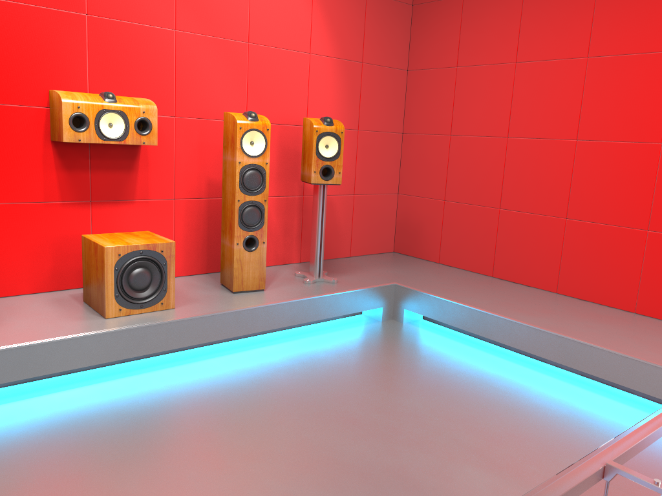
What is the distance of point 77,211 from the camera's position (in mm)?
3201

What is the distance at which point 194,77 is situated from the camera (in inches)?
138

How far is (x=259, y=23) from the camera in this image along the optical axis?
12.2ft

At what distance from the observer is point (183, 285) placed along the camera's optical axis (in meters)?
3.47

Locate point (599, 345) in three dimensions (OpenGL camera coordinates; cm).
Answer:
(131, -48, -281)

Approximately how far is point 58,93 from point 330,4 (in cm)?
203

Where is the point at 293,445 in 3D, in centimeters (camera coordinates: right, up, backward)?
(-14, -76, -221)

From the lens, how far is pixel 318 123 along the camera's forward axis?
11.6ft

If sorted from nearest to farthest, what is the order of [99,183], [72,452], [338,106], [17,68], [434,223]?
1. [72,452]
2. [17,68]
3. [99,183]
4. [338,106]
5. [434,223]

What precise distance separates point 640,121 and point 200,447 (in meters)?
2.95

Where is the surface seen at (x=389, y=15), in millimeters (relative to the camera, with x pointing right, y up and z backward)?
(450, 1788, -4411)

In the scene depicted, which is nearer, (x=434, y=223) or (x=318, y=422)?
(x=318, y=422)

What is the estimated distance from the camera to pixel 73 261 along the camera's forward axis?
127 inches

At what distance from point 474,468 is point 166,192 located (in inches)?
93.5

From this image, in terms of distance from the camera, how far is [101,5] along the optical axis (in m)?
3.09

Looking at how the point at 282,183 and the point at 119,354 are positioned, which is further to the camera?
the point at 282,183

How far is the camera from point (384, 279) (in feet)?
12.9

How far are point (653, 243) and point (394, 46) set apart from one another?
2.39 m

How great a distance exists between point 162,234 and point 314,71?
1.58m

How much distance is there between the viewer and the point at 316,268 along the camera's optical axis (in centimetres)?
374

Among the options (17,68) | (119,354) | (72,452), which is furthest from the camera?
(17,68)

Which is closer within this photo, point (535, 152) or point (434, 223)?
point (535, 152)

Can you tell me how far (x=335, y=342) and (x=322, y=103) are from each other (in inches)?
70.5
